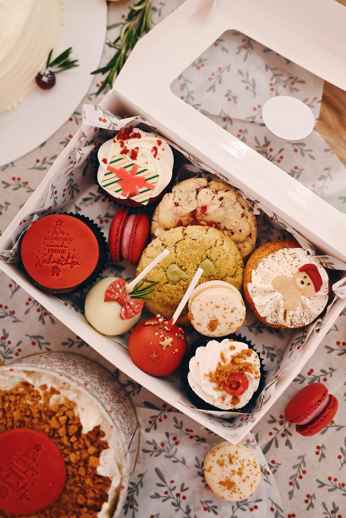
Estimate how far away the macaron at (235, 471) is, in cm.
49.5
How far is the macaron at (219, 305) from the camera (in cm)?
48.1
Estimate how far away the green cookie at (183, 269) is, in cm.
48.3
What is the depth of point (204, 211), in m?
0.478
